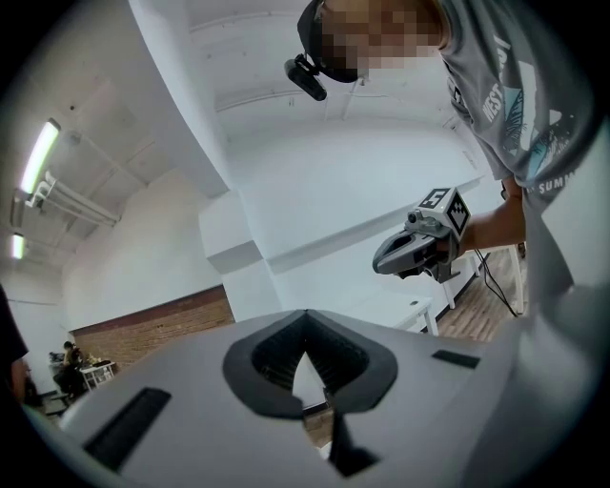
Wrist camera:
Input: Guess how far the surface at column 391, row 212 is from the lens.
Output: Roughly 56.9 inches.
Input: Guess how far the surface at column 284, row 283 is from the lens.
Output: Roughly 50.0 inches.
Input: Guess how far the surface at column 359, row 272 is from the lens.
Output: Roughly 53.4 inches.
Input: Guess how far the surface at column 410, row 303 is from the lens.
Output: Roughly 34.8 inches.
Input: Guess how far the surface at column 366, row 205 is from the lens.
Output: Roughly 56.2 inches.
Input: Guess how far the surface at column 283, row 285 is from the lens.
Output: Roughly 49.8 inches.
